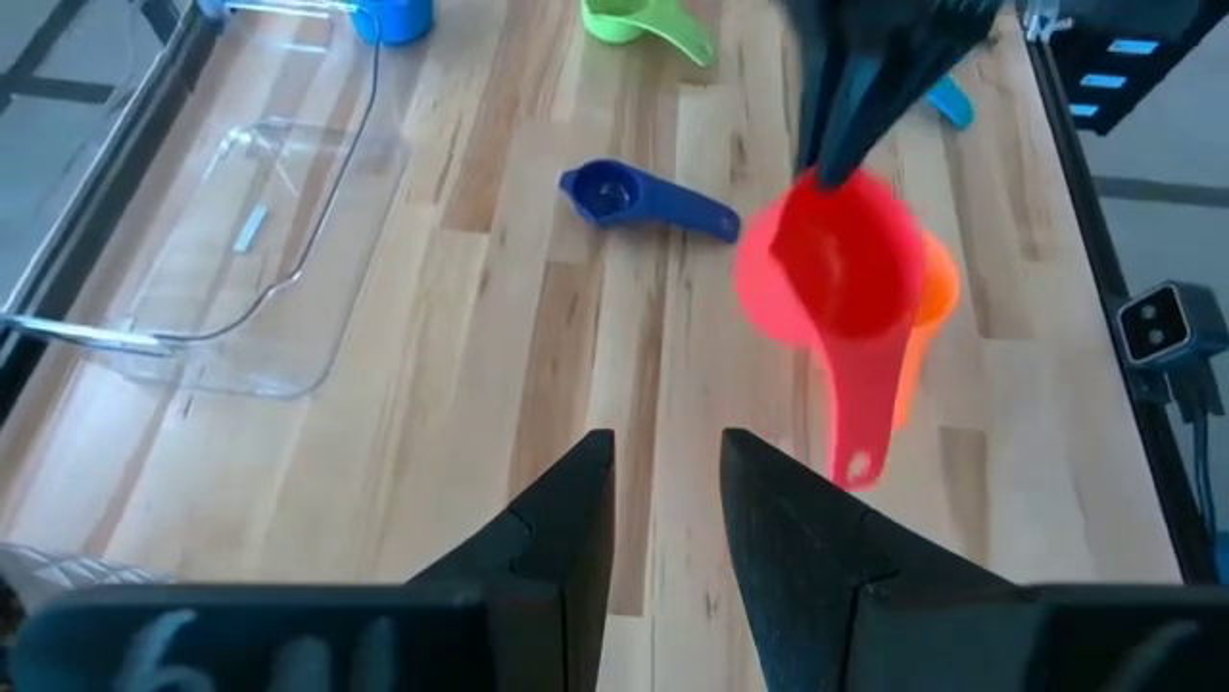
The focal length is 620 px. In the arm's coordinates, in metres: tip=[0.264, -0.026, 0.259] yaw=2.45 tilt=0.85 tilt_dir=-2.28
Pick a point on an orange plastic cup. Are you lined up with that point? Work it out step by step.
Orange plastic cup: pixel (941, 279)
Going straight down, the gripper lands at: (632, 620)
Gap right in the picture ≈ 0.202 m
Gap up in the picture ≈ 0.196 m
Picture right, in the arm's axes = (cos(yaw), sin(yaw)) = (cos(2.45), sin(2.45)) = (-0.770, 0.638)
Picture up, in the arm's axes = (-sin(yaw), cos(yaw)) = (-0.638, -0.770)
Move = gap right × picture right + gap up × picture up = 0.202 × (-0.770, 0.638) + 0.196 × (-0.638, -0.770) = (-0.281, -0.022) m
Target = tip + move = (0.264, -0.026) + (-0.281, -0.022) = (-0.017, -0.048) m
Distance to move = √((-0.281)² + (-0.022)²) = 0.282 m
Lined up (within 0.02 m)? 0.282 ≥ 0.02, so no
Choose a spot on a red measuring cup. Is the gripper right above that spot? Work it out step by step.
Red measuring cup: pixel (830, 266)
Going straight down, the gripper lands at: (632, 620)
Gap right in the picture ≈ 0.084 m
Gap up in the picture ≈ 0.126 m
Picture right, in the arm's axes = (cos(yaw), sin(yaw)) = (cos(2.45), sin(2.45)) = (-0.770, 0.638)
Picture up, in the arm's axes = (-sin(yaw), cos(yaw)) = (-0.638, -0.770)
Move = gap right × picture right + gap up × picture up = 0.084 × (-0.770, 0.638) + 0.126 × (-0.638, -0.770) = (-0.145, -0.043) m
Target = tip + move = (0.264, -0.026) + (-0.145, -0.043) = (0.119, -0.069) m
Distance to move = √((-0.145)² + (-0.043)²) = 0.151 m
Lined up (within 0.02 m)? 0.151 ≥ 0.02, so no
